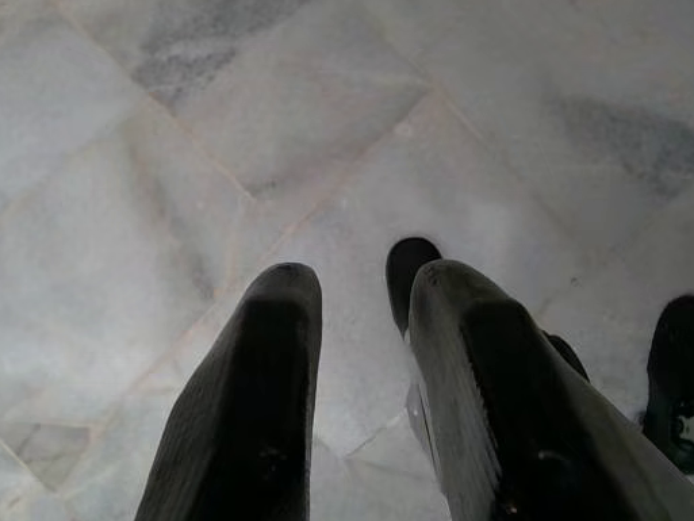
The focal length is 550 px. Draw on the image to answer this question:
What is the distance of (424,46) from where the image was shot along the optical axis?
63.4 cm

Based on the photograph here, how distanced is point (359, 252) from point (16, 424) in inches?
18.99

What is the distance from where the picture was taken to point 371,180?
640 mm

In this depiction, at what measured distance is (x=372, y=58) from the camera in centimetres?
63.8

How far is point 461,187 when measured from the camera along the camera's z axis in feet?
2.08

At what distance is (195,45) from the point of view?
65.4 cm

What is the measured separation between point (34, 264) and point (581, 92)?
27.06 inches

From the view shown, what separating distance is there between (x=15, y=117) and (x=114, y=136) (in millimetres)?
136

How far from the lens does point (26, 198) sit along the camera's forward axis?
2.208 ft

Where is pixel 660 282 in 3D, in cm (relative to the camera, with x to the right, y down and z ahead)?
(35.1, 2.4, 62.7)

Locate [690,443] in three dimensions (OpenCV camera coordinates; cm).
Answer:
(36.0, 19.2, 59.4)

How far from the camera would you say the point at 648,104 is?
2.039ft

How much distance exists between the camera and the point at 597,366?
0.63m

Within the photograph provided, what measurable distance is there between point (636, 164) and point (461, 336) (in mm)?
645

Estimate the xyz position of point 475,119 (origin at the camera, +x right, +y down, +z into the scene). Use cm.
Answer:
(14.7, -16.1, 63.2)

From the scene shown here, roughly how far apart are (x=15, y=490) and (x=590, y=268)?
74.9 cm

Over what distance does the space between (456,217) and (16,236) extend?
543mm

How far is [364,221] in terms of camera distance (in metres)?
0.64
